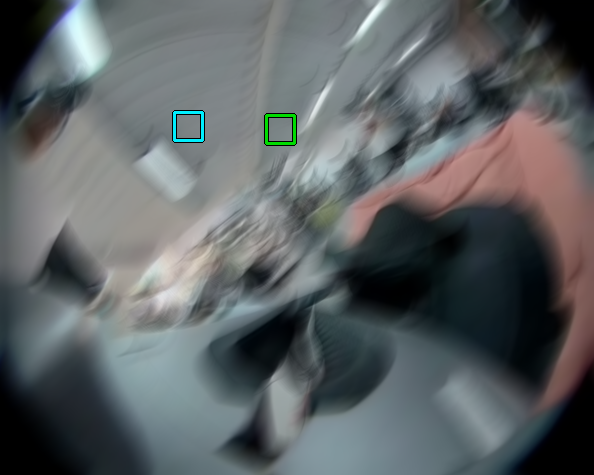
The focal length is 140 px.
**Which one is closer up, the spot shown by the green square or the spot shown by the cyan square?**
the spot shown by the cyan square

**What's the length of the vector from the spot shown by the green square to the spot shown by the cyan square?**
2.40 m

